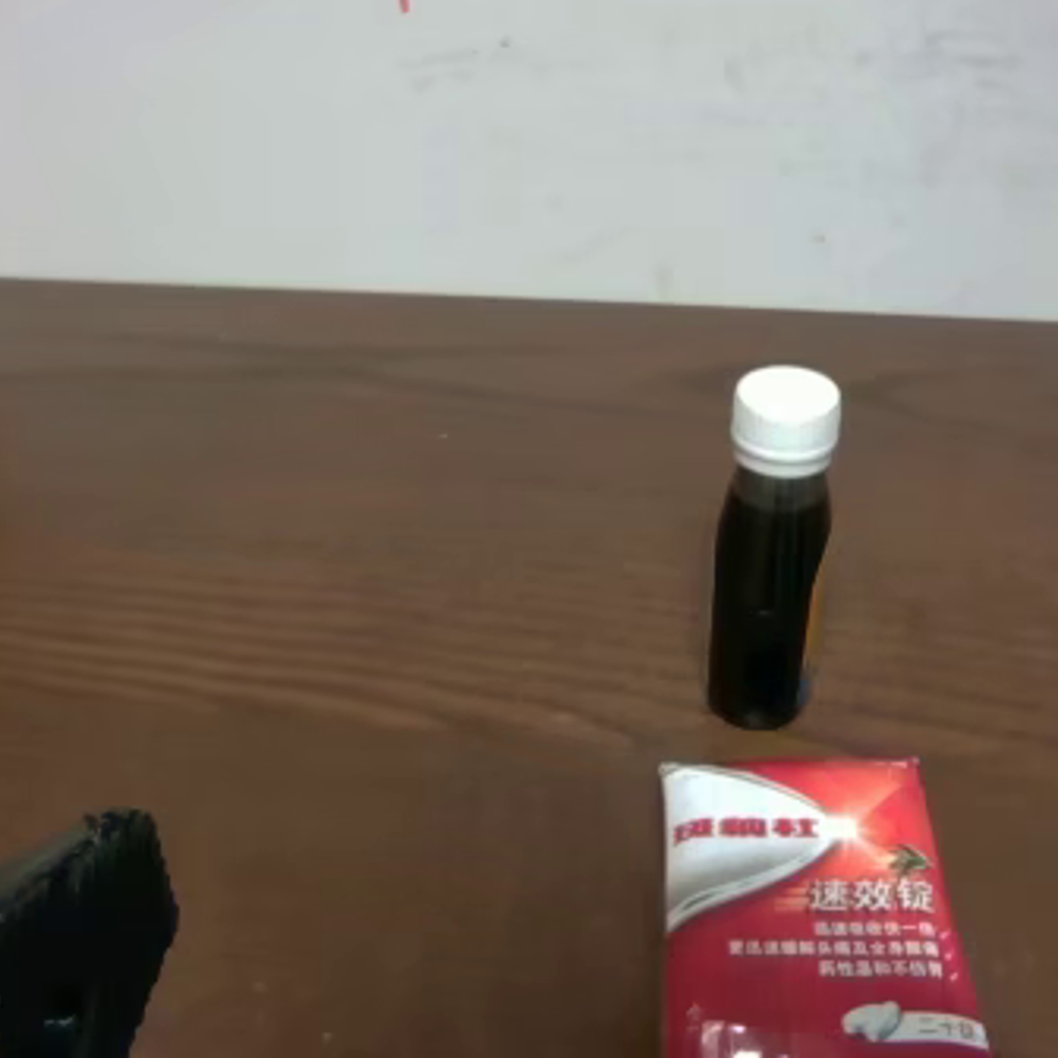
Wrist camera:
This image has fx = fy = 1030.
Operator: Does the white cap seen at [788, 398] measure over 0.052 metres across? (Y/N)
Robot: N
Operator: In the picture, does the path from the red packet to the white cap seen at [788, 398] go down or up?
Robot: up
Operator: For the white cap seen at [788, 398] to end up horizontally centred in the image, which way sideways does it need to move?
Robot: left
